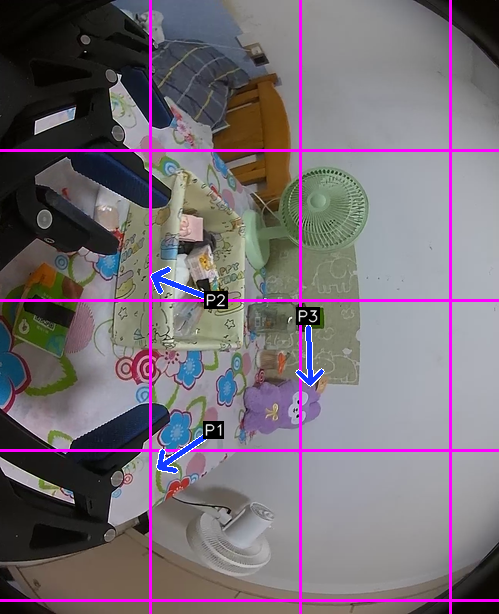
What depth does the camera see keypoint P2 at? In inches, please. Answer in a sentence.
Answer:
The camera depth at keypoint P2 is 8.7 inches.
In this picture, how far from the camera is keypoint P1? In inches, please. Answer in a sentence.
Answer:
From the lens, keypoint P1 is about 11.1 inches away.
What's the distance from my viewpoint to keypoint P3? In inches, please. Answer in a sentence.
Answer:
From the viewpoint of this photo, keypoint P3 is 24.1 inches away.
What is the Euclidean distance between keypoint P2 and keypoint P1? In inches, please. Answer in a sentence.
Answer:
Going straight from keypoint P2 to keypoint P1 covers 11.2 inches.
